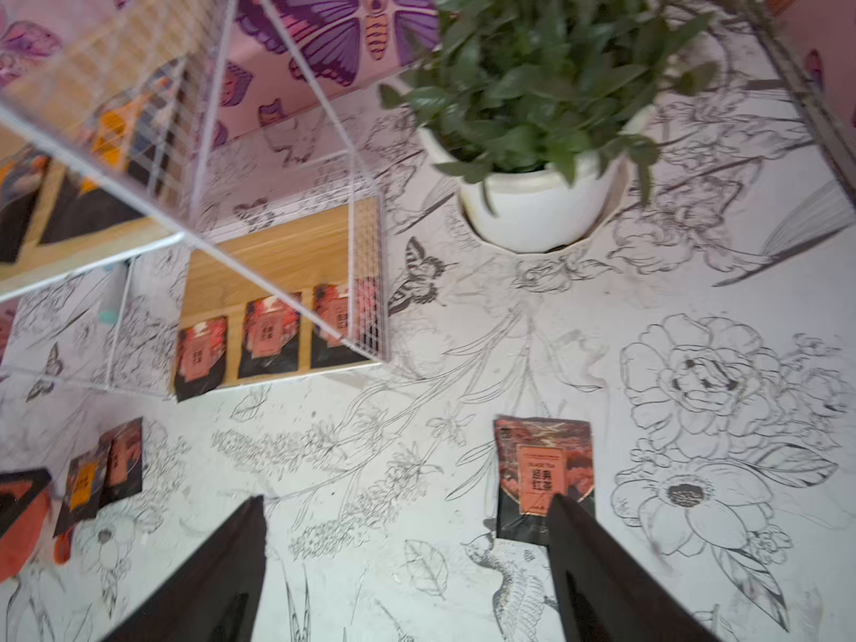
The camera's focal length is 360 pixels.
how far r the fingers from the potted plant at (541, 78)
195 mm
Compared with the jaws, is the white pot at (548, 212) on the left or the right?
right
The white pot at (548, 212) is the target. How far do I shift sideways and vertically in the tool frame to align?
108 mm to the right, 29 mm up
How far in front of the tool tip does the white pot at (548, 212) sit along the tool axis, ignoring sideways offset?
219 mm
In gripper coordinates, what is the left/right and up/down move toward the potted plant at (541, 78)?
67 mm to the right, 106 mm up
